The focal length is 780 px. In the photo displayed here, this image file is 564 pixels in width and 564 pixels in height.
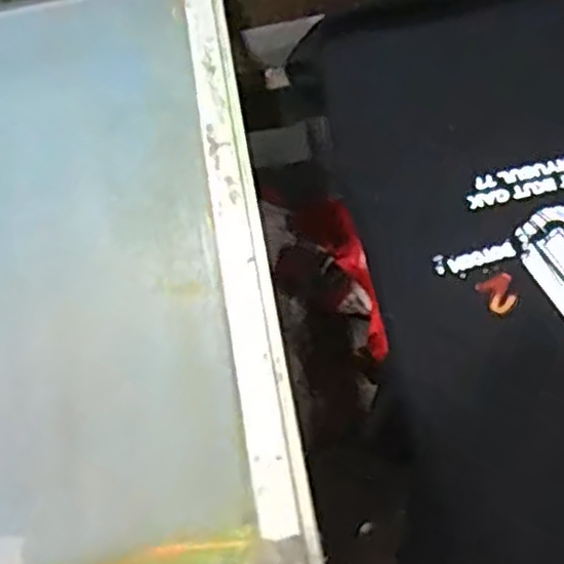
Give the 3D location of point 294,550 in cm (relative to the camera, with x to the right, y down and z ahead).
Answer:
(1.0, 16.9, 50.3)

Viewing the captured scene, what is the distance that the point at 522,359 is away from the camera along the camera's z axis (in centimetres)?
57.9

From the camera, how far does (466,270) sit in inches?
24.62

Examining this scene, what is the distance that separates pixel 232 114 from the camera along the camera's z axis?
68.5 cm

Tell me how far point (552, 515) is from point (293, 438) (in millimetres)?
190

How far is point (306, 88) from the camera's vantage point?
86.5 cm

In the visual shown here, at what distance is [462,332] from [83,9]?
1.559 feet

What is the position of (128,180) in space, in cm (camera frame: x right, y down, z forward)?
(-12.5, -8.6, 70.0)

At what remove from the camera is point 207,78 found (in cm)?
70.4

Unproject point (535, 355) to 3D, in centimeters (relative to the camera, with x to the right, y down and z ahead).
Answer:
(19.4, 5.7, 57.4)

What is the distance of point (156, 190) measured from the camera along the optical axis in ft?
2.286

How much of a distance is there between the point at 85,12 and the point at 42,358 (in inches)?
13.41

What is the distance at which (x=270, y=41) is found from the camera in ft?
2.769

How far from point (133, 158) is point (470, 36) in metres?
0.371

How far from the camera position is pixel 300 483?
20.78 inches

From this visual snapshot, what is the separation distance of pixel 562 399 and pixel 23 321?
0.417 m

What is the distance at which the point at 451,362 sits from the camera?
61.1cm

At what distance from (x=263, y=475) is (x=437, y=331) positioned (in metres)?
0.188
